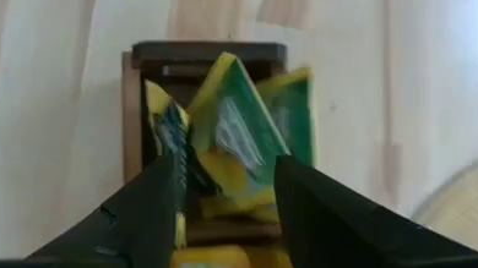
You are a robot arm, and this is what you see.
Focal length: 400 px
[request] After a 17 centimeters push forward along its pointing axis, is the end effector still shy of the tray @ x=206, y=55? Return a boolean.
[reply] false
